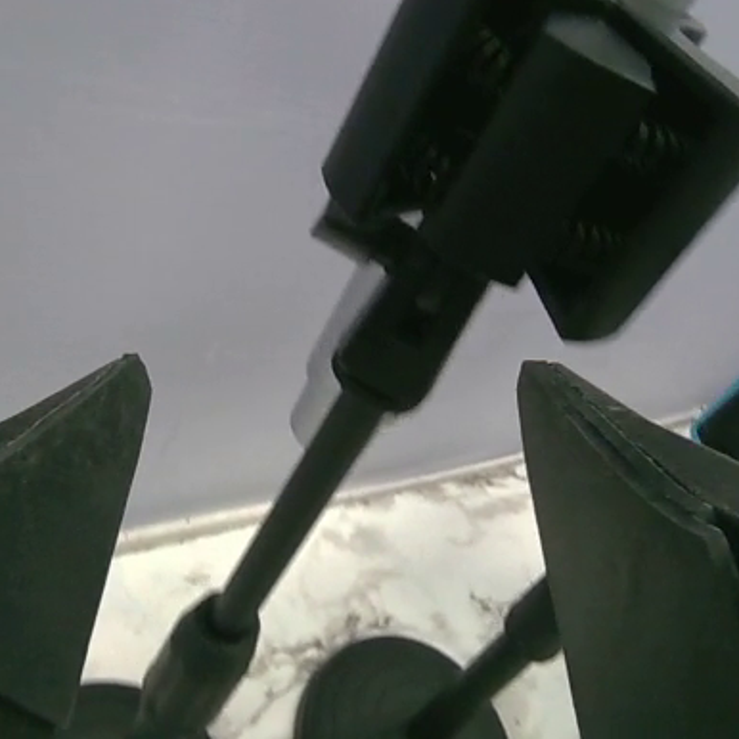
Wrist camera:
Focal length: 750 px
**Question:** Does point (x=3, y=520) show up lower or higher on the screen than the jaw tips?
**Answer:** Point (x=3, y=520) is lower in the photo.

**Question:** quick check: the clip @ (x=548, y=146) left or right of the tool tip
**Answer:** Easy: right.

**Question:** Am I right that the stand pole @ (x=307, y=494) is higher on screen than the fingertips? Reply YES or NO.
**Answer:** NO.

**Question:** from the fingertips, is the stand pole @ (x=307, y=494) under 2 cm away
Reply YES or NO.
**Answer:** NO.

